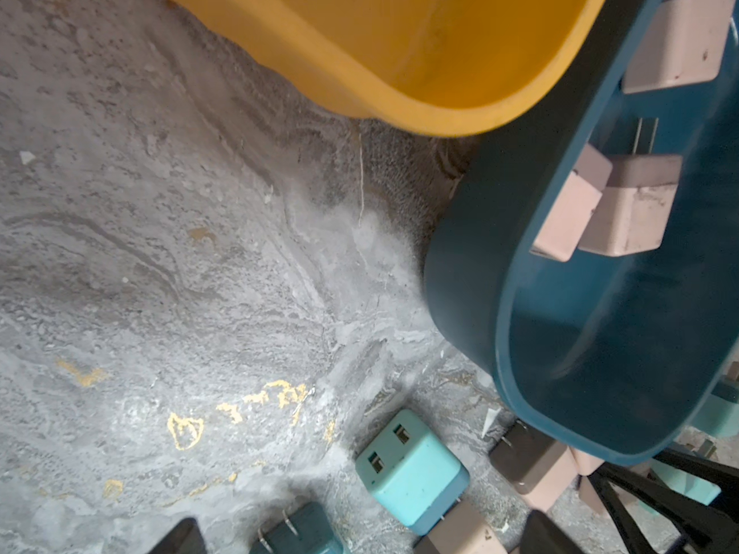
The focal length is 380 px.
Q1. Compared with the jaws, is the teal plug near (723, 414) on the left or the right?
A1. Right, no doubt.

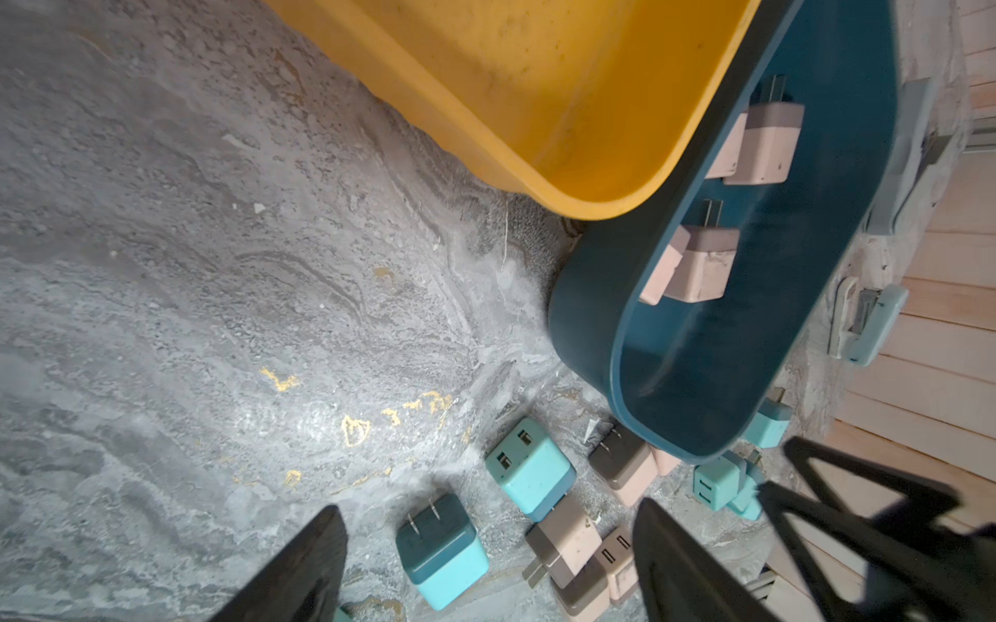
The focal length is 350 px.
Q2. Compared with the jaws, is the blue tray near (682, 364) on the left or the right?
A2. Right, no doubt.

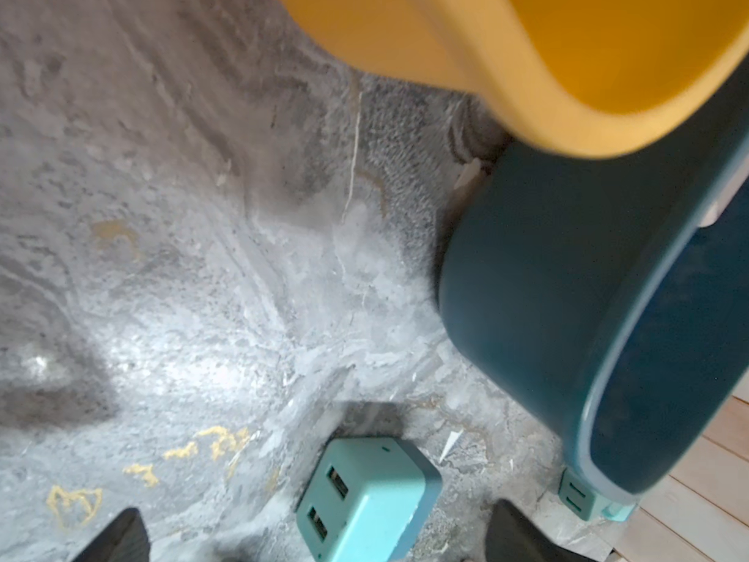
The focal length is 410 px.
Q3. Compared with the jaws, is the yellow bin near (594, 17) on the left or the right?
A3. Right, no doubt.

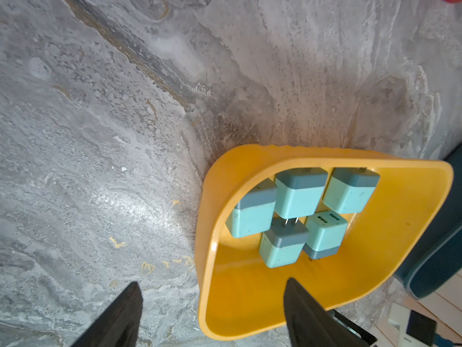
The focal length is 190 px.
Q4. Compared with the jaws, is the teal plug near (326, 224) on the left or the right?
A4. Right, no doubt.

